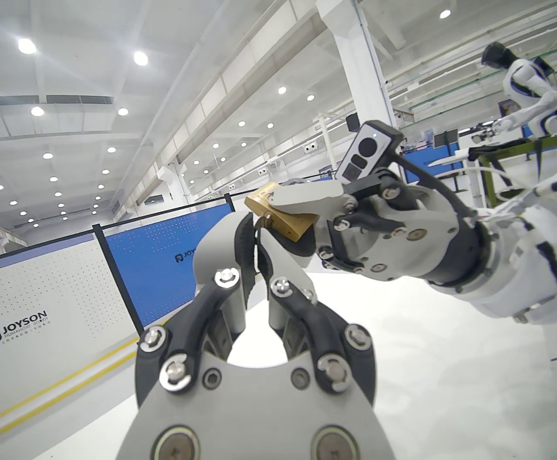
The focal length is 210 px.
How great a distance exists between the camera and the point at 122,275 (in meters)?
1.842

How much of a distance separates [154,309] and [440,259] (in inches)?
90.23

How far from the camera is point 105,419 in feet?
1.197

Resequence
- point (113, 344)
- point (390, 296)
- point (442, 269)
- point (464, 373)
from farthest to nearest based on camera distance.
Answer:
point (113, 344)
point (390, 296)
point (464, 373)
point (442, 269)

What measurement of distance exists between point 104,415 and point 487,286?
630mm

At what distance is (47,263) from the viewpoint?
4.908ft

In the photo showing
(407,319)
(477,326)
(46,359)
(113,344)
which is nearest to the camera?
(477,326)

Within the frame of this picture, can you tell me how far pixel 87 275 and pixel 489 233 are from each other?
2.264 meters

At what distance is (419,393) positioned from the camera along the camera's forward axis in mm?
257

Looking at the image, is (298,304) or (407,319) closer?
(298,304)

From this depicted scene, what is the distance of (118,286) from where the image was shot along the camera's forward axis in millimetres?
1808

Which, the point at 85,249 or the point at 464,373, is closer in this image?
the point at 464,373

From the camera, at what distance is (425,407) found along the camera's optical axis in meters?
0.238

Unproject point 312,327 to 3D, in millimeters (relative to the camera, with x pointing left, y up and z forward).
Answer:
(-16, -32, 69)

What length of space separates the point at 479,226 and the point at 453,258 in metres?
0.032

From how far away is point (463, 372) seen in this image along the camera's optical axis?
0.852 feet

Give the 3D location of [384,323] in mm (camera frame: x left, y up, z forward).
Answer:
(-241, -181, 404)

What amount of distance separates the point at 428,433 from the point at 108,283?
219.8 cm

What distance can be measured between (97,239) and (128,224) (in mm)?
278

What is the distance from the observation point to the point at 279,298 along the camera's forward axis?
81 millimetres

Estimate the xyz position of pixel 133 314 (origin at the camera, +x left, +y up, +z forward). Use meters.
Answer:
(1.185, -0.749, 1.856)

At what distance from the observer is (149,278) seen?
1.985 metres

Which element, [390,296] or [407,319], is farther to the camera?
[390,296]
